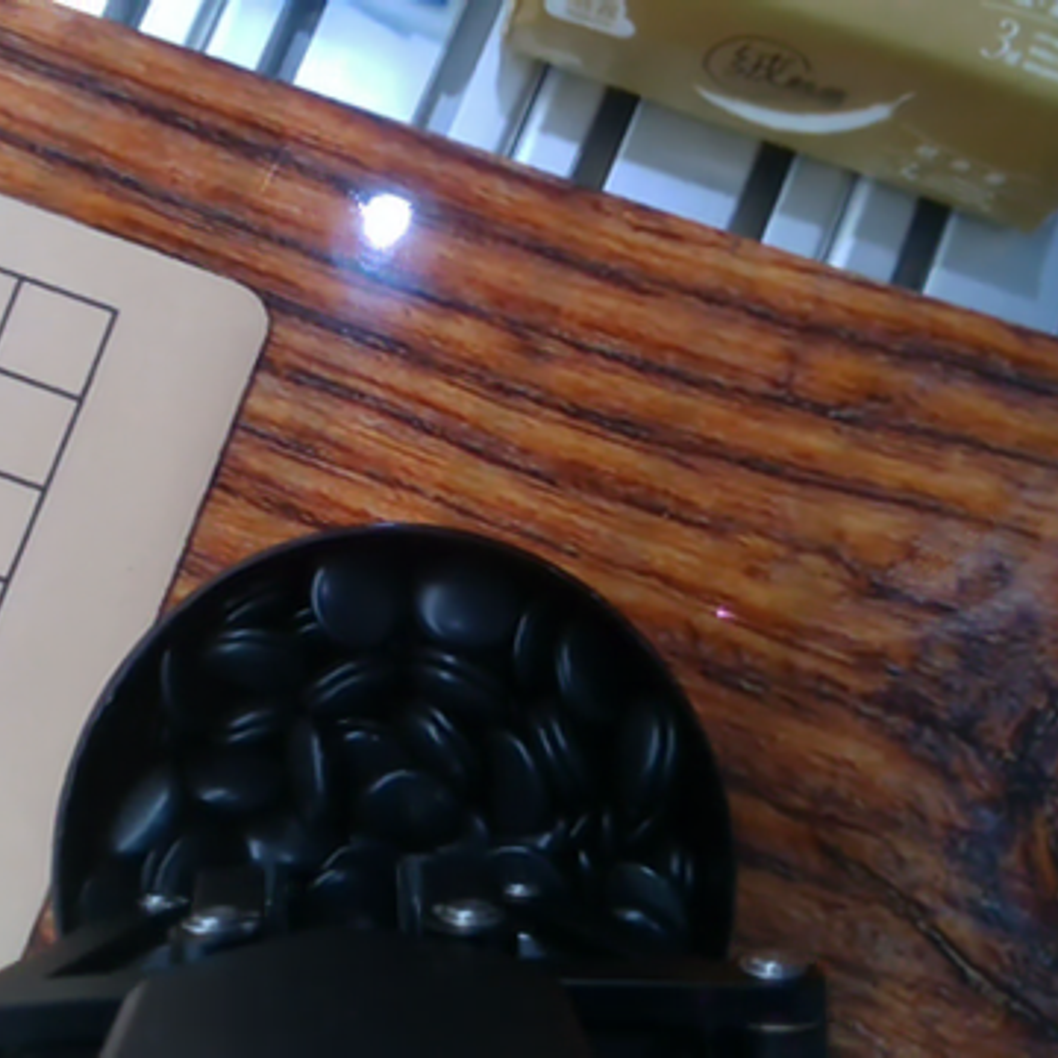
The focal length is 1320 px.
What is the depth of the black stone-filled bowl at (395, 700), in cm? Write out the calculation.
Actual size ≈ 11.8 cm
Opposite edges: (89, 722), (706, 747)
Size in the image = sqrt((706 - 89)^2 + (747 - 722)^2) = 618 px
Distance = focal length * actual size / size in the image = 1320 * 11.8 / 618 = 25.2 cm
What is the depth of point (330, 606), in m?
0.260
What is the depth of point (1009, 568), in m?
0.306
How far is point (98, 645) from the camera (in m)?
0.300
